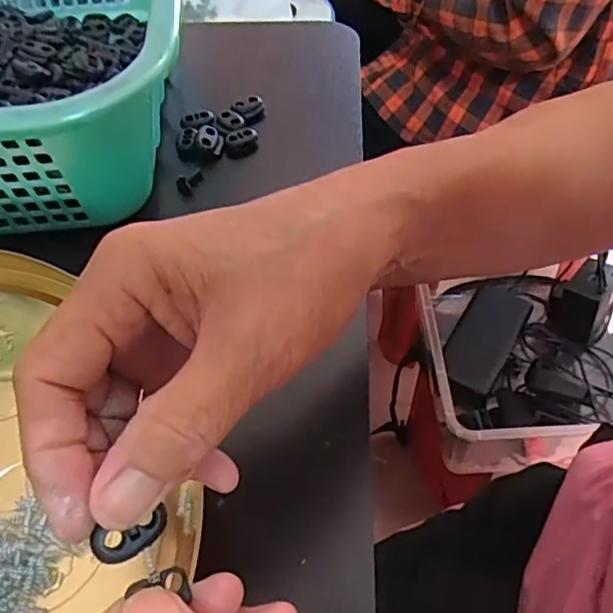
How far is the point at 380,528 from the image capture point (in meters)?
1.014

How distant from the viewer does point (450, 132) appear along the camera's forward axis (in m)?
0.752

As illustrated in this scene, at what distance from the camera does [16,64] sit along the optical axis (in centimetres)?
35.8

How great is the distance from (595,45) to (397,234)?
59.5 cm

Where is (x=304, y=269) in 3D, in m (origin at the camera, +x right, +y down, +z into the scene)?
(-0.001, -0.011, 0.180)

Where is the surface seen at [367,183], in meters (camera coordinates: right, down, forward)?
(0.021, -0.041, 0.205)

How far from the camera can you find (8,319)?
0.315 meters

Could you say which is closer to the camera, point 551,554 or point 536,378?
point 551,554

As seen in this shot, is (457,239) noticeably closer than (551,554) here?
Yes

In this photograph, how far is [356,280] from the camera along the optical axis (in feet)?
0.630

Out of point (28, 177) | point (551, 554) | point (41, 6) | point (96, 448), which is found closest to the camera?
point (96, 448)

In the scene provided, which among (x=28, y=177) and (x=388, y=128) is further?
(x=388, y=128)

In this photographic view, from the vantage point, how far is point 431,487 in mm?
1018

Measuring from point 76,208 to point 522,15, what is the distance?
48.8 centimetres

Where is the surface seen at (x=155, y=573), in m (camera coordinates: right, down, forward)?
(-0.043, 0.077, 0.176)

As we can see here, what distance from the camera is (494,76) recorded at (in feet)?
2.367

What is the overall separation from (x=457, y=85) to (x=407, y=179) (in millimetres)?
600

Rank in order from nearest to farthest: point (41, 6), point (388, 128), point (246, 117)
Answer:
1. point (246, 117)
2. point (41, 6)
3. point (388, 128)

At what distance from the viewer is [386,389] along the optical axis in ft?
3.358

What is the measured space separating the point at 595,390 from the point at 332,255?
62.9cm

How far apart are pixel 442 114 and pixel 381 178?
59.3 cm

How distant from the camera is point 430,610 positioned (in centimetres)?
39.8

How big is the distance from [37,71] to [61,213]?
98 millimetres
